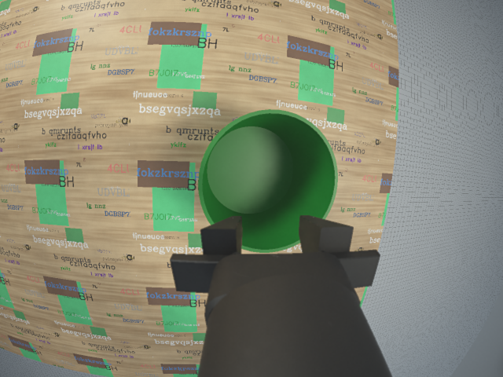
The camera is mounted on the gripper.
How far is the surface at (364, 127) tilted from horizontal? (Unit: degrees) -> Around 0°
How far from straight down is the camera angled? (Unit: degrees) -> Around 17°
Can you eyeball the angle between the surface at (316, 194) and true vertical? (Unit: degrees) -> Around 4°
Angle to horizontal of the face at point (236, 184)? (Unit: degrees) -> Around 0°
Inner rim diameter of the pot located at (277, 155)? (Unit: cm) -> Around 13.6 cm
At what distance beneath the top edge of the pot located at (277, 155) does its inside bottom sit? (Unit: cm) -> Around 9.7 cm
